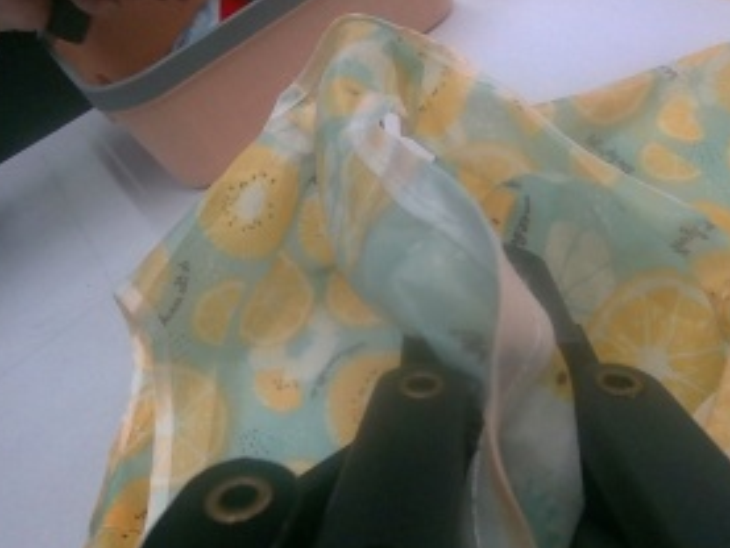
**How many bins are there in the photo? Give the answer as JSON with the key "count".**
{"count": 1}

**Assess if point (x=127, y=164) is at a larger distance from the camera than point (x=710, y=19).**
yes

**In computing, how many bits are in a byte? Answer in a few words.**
Eight bits

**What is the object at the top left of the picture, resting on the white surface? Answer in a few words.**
A pinkish-orange bin with a grey rim

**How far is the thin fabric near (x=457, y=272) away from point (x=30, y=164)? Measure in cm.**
51.3 cm

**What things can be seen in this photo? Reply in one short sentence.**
A thin fruit-print cloth held by dark gripper fingers, a white tabletop, and a pinkish-orange bin with a grey rim.

